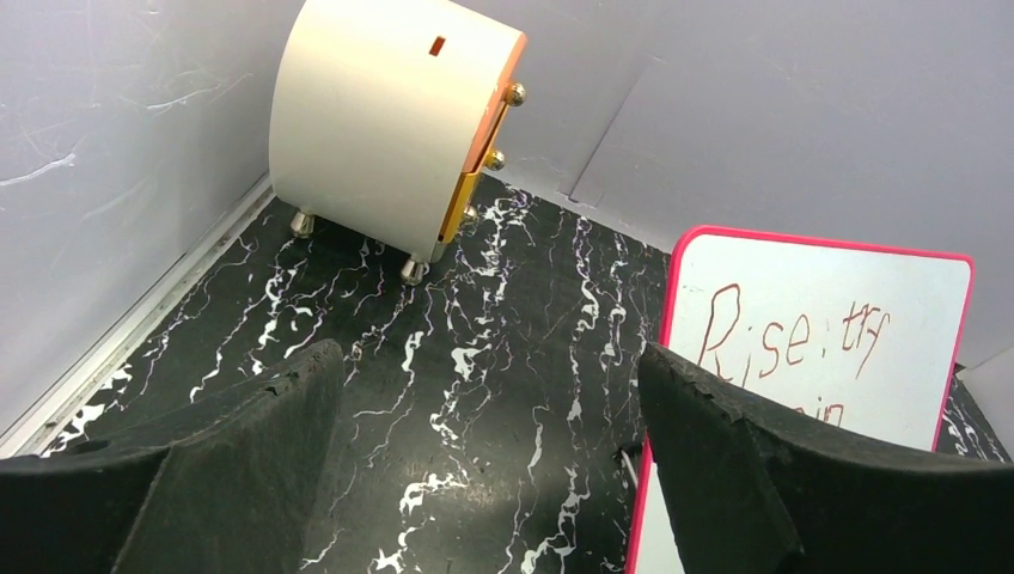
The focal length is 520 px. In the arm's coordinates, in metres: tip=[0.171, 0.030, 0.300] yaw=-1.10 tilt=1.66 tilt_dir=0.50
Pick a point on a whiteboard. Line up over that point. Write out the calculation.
Whiteboard: at (818, 319)
Spot straight below the gripper: below the picture
Gap right in the picture ≈ 0.311 m
Gap up in the picture ≈ 0.184 m
Picture right, in the arm's axes = (cos(yaw), sin(yaw)) = (cos(-1.10), sin(-1.10)) = (0.454, -0.891)
Picture up, in the arm's axes = (-sin(yaw), cos(yaw)) = (0.891, 0.454)
Move = gap right × picture right + gap up × picture up = 0.311 × (0.454, -0.891) + 0.184 × (0.891, 0.454) = (0.305, -0.194) m
New position = tip + move = (0.171, 0.030) + (0.305, -0.194) = (0.476, -0.164) m
Length of the move = √(0.305² + (-0.194)²) = 0.361 m
Lined up before moving (within 0.02 m)? 0.361 ≥ 0.02, so no
